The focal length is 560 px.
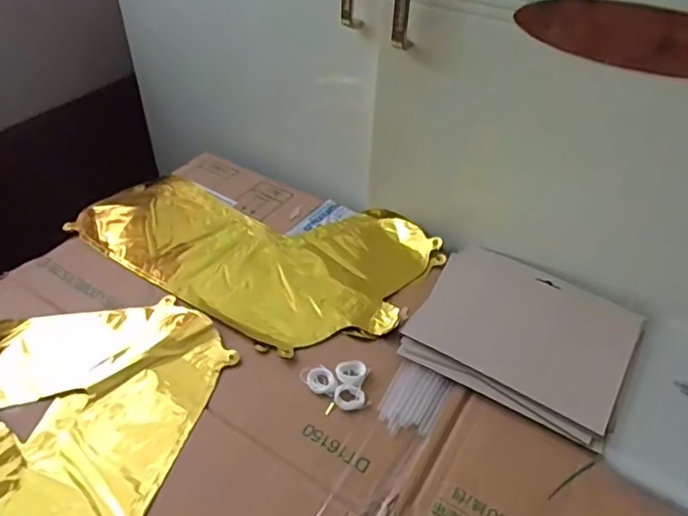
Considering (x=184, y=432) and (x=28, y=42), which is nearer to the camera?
(x=184, y=432)

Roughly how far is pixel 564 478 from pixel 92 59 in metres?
1.050

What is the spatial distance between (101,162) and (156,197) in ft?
1.645

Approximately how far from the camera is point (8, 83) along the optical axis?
0.969 meters

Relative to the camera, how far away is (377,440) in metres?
0.483

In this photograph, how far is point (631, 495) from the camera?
18.13 inches

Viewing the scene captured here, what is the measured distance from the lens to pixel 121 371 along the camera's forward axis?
0.515 metres

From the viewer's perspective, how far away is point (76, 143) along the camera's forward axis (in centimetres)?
107.5

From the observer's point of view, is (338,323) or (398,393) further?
(338,323)

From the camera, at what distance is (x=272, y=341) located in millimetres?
553

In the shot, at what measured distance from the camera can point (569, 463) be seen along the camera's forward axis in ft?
1.576

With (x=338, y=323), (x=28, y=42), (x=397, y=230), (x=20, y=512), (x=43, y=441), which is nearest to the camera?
(x=20, y=512)

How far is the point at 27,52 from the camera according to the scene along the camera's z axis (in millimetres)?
964

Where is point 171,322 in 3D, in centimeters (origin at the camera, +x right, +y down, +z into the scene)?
(-17.4, 6.5, 55.9)

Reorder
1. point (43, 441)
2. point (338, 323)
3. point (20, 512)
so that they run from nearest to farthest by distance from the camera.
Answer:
point (20, 512) < point (43, 441) < point (338, 323)

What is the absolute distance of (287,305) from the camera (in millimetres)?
588

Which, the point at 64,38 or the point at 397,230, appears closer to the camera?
the point at 397,230

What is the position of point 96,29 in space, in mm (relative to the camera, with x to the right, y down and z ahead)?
(-460, -423, 1026)

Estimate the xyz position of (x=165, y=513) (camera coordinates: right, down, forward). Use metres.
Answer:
(-0.139, 0.198, 0.431)

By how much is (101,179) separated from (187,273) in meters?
0.659

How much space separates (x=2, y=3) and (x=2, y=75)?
0.424ft

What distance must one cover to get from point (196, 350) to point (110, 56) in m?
0.796

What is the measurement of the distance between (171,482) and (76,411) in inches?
4.51
